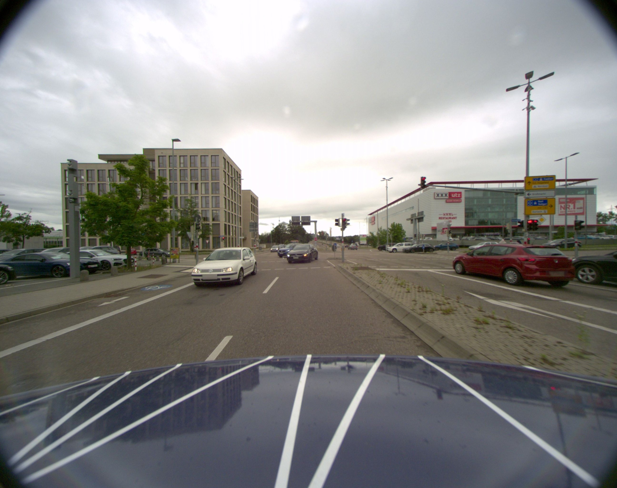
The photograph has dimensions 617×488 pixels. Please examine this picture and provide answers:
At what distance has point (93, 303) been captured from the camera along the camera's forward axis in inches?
266

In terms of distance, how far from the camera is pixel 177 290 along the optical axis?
8.24 meters

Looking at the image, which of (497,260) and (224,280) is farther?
(497,260)

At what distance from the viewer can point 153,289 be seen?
338 inches

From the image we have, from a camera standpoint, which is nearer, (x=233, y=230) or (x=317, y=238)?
(x=317, y=238)

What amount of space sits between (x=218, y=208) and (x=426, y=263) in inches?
2066

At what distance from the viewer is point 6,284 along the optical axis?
979 cm

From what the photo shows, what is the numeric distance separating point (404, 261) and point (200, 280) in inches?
609

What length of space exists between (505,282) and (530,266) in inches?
38.2

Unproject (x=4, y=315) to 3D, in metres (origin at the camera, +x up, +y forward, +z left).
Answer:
(-1.70, 5.37, 7.56)

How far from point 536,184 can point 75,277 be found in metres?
29.3

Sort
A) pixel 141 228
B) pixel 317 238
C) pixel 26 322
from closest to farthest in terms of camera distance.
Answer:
pixel 26 322 → pixel 141 228 → pixel 317 238

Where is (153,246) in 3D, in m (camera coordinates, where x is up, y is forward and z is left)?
(0.01, 13.88, 10.02)

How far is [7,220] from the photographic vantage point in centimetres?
2409

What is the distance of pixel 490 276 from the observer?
27.7ft

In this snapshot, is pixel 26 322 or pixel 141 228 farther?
pixel 141 228

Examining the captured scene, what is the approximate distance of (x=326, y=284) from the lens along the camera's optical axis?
823cm

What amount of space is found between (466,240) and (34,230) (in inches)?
3113

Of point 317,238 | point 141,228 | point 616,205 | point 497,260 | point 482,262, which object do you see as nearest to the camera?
point 497,260

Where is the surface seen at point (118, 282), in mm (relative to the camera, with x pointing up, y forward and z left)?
(-1628, 9856, 8695)

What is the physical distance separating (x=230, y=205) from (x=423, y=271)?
5887 cm

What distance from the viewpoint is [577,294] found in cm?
695

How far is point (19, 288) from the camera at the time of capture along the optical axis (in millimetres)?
9267
